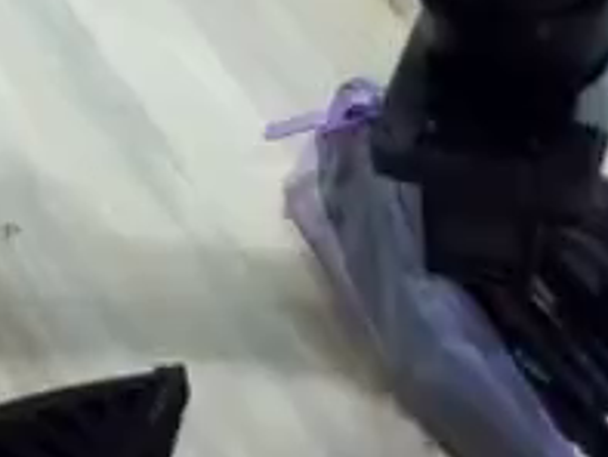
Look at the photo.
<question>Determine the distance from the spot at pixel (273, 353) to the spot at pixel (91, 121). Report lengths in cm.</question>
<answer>The distance is about 15.3 centimetres.</answer>
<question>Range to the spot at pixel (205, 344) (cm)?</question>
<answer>About 51.2 centimetres.</answer>
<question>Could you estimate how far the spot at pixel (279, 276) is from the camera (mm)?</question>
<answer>526 millimetres from the camera.</answer>
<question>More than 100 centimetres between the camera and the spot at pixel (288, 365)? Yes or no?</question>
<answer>No</answer>
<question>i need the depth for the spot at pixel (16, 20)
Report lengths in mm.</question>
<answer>The spot at pixel (16, 20) sits about 601 millimetres away.</answer>
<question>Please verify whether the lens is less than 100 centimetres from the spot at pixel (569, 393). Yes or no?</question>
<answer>Yes</answer>
